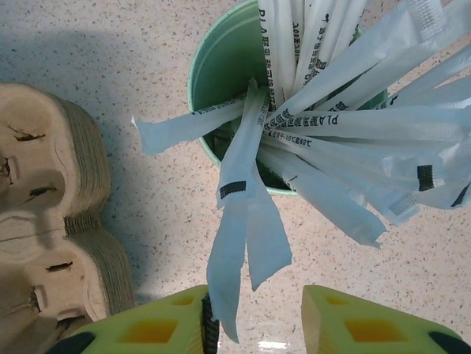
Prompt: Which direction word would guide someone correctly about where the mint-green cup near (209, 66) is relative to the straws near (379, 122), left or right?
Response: left

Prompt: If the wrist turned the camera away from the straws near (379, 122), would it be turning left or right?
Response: left

